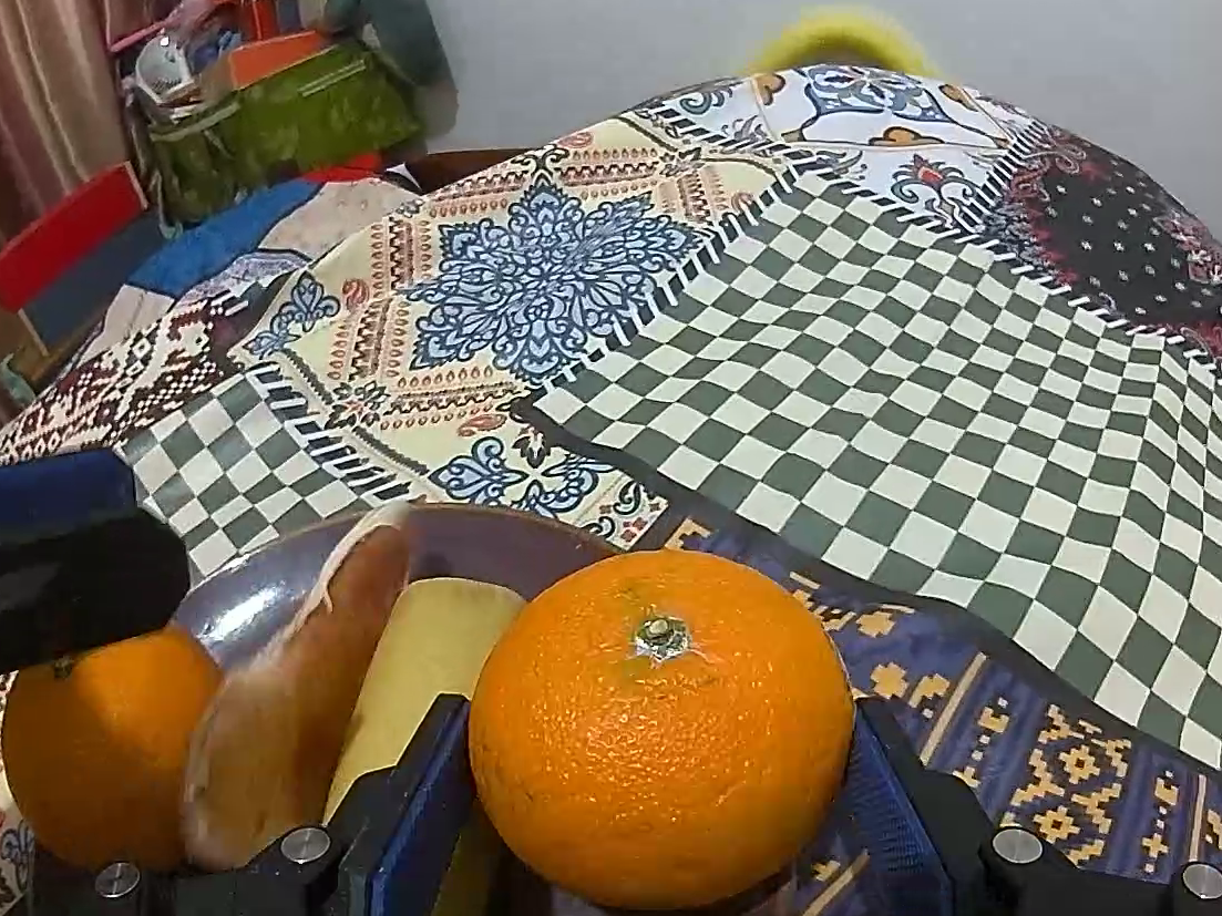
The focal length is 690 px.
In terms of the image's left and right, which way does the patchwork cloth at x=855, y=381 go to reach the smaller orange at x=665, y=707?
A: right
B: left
B

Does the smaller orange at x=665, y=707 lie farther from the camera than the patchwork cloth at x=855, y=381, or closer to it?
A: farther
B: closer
B

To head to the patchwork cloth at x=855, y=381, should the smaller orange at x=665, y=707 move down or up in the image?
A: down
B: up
B

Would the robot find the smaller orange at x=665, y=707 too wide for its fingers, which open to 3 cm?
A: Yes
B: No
A

